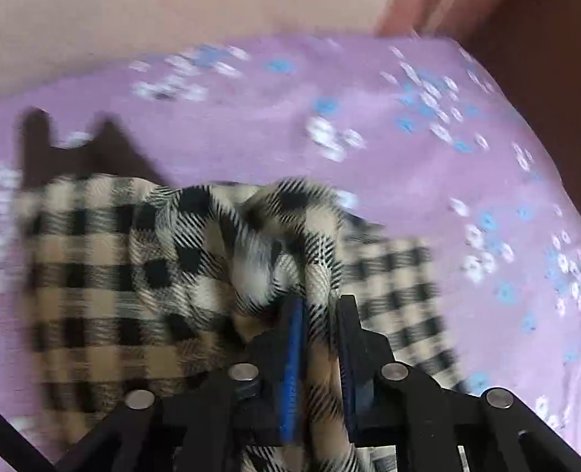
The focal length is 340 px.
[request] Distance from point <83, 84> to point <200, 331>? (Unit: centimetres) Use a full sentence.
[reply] From point <200, 331> to point <83, 84> it is 30.5cm.
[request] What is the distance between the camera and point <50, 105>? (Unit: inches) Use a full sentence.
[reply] From the lens, point <50, 105> is about 10.4in away.
